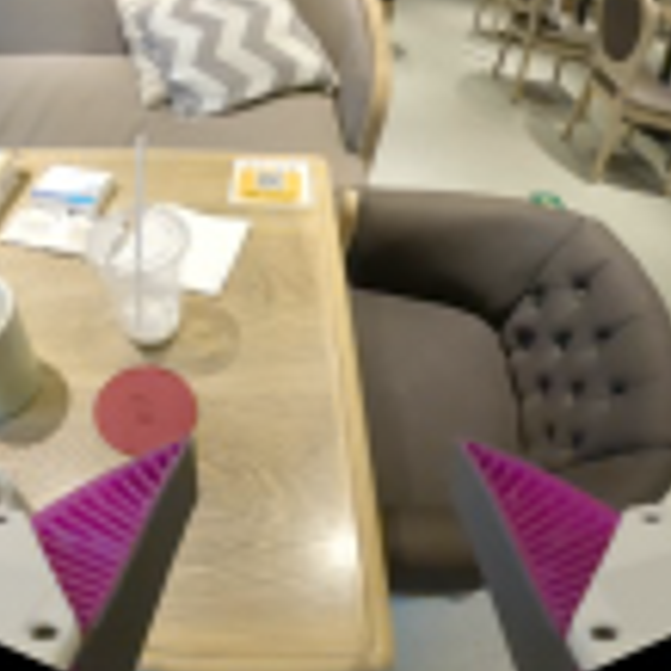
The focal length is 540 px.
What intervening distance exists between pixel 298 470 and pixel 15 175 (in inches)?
20.63

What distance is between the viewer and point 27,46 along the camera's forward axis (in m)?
1.260

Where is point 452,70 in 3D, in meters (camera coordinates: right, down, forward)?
(0.700, -1.524, 2.825)

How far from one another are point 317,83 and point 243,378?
99.1cm

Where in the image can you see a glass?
(150,292)

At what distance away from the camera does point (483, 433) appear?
777 millimetres

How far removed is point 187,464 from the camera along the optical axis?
0.146 meters

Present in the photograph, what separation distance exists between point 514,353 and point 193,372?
0.570 meters

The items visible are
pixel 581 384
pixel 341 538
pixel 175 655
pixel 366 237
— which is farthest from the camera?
pixel 366 237

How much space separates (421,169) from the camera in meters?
2.062

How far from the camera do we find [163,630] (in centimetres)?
32.0

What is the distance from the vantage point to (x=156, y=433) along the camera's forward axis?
1.384 feet

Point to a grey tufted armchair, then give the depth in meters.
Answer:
[575,341], 0.728 meters

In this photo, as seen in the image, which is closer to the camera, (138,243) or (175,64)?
(138,243)

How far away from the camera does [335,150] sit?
44.03 inches

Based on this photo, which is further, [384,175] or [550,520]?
[384,175]

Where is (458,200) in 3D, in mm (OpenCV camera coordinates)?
(202, -216, 843)

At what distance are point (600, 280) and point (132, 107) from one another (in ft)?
3.588

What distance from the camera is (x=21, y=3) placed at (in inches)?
46.32
